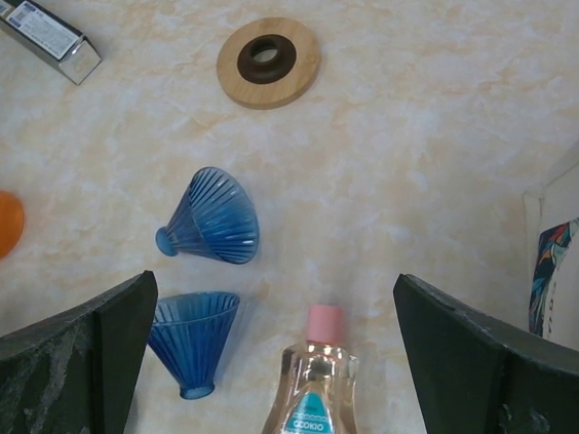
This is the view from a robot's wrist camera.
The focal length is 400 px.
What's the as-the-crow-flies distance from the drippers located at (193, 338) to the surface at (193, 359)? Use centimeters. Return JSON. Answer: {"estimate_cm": 2.2}
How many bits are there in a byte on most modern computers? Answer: Eight bits.
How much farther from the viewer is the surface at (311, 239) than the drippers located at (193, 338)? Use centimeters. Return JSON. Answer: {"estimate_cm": 7.8}
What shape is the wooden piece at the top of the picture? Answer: The wooden piece is a flat, round disc.
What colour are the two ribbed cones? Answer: The two ribbed cones are blue.
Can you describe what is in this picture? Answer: Two dark gripper fingers reach over a pale, mottled surface holding two blue ribbed cones, a clear bottle with a pink cap, a wooden disc with a dark ring on it, and a few partly visible items at the edges.
